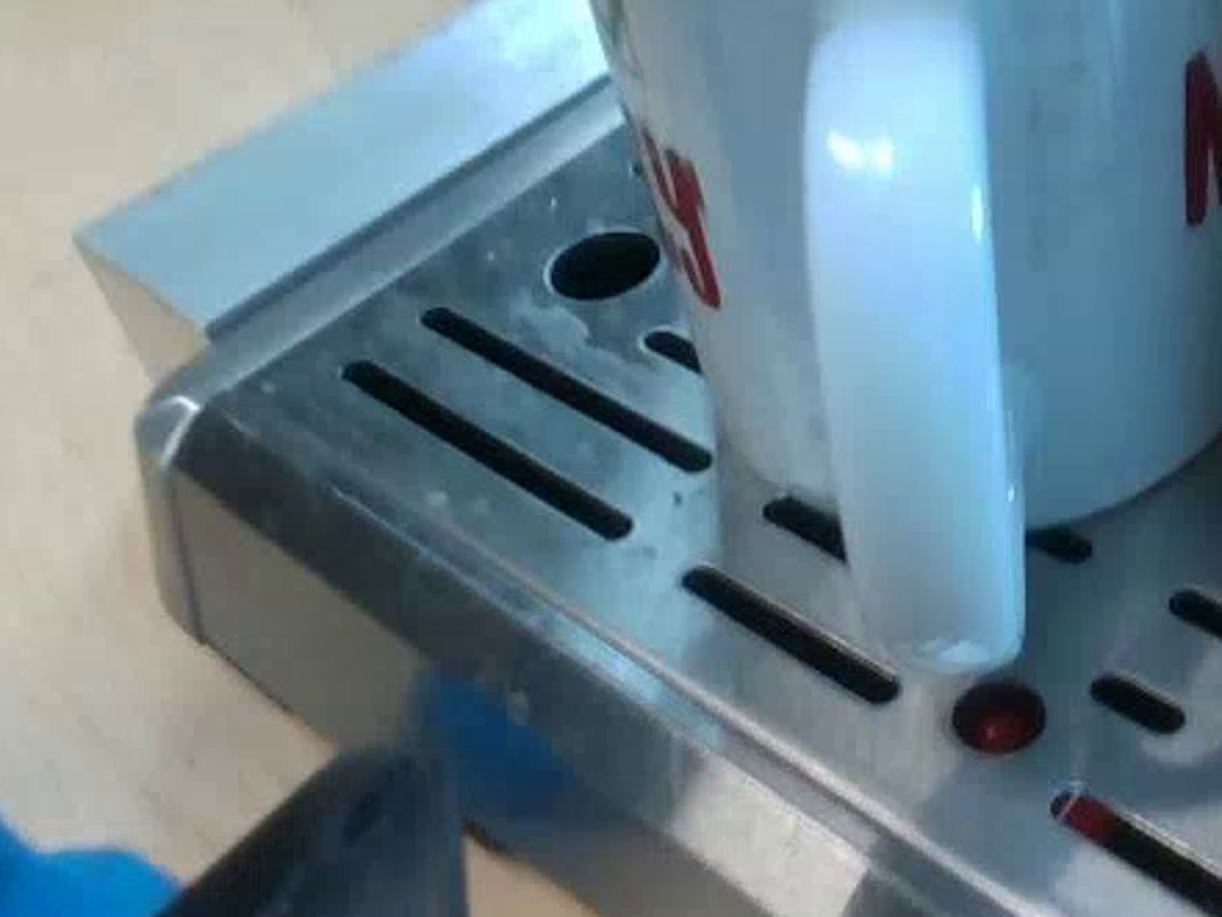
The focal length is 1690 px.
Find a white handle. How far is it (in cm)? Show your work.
Position in the image: (901, 283)
Edge pixels: (816, 325), (996, 310)
Size in the image = sqrt((996 - 816)**2 + (325 - 310)**2) = 181 px
Physical size ~ 1.6 cm
Depth = focal length * physical size / size in the image = 1690 * 1.6 / 181 = 14.9 cm
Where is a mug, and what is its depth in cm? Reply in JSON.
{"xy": [940, 54], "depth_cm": 15.2}
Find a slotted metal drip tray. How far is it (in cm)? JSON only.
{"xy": [477, 472], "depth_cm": 24.4}
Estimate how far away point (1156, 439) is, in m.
0.22
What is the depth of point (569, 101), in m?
0.33
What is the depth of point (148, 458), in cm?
26.8
